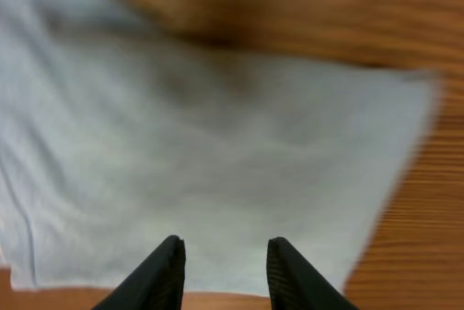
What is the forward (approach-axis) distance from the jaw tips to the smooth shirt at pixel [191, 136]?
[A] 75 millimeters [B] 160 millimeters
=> [A]
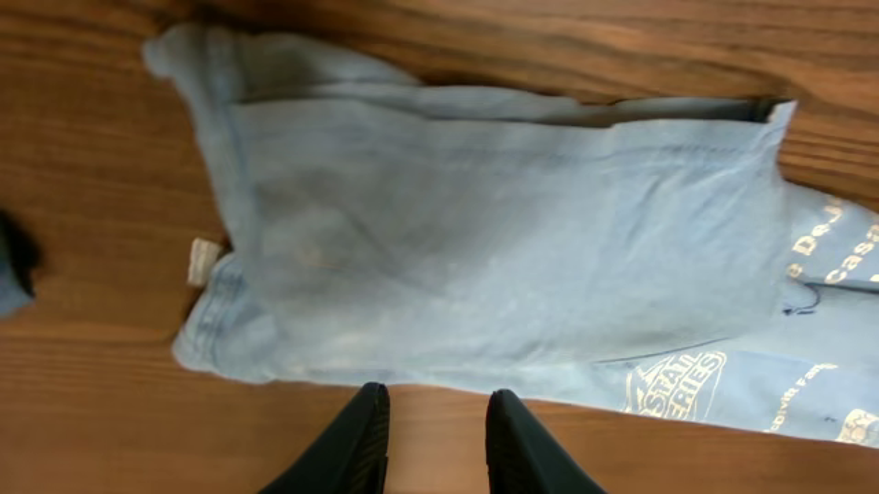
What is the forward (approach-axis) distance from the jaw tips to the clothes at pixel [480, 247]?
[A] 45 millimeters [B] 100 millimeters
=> [B]
